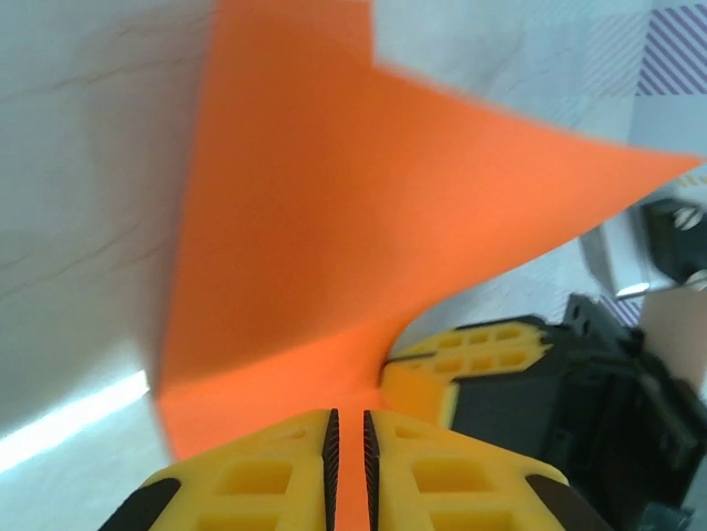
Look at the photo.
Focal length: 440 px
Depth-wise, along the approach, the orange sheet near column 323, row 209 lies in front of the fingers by 0.057 m.
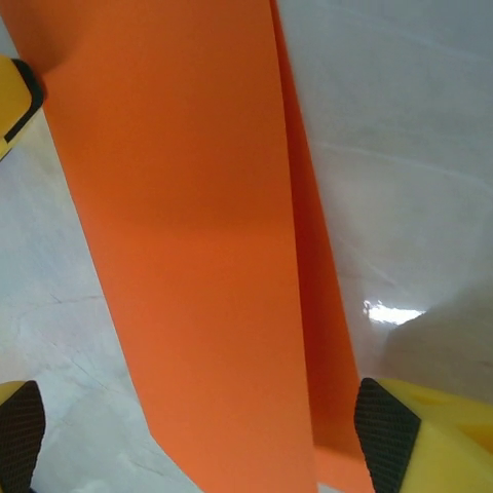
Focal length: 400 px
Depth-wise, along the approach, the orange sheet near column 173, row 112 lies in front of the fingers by 0.042 m.
